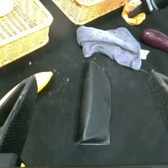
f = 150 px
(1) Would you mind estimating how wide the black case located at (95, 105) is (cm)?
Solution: Approx. 6.1 cm.
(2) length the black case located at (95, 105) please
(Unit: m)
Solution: Approx. 0.166 m.
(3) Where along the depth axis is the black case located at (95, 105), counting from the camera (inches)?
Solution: Approx. 11.6 in.
